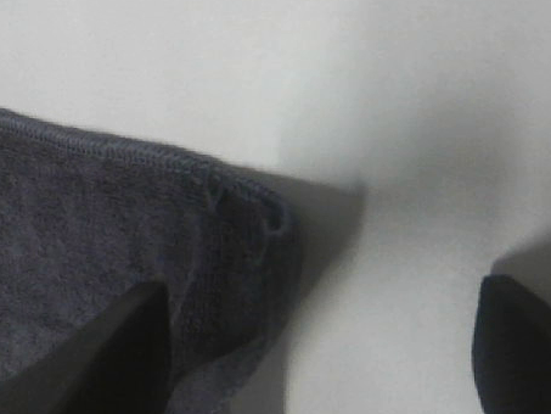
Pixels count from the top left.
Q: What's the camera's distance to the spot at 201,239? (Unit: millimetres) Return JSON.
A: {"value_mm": 163}
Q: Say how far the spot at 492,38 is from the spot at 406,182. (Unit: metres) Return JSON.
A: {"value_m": 0.033}
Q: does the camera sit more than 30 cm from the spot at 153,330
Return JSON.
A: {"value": false}
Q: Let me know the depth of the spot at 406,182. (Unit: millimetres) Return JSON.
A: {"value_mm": 124}
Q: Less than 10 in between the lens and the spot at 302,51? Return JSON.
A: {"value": true}
